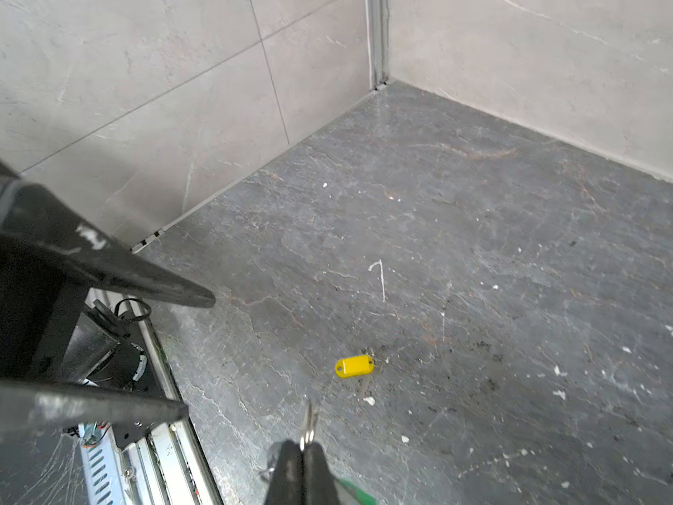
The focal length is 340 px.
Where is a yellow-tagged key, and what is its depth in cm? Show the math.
Position in the image: (357, 366)
Endpoints: (336, 369), (373, 363)
Apparent span = sqrt((373 - 336)^2 + (369 - 363)^2) = 37 px
Actual span ≈ 4.7 cm
Distance from the camera = focal length * actual span / apparent span = 340 * 4.7 / 37 = 43.2 cm
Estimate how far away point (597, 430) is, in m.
0.33
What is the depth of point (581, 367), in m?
0.36
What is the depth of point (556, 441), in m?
0.33
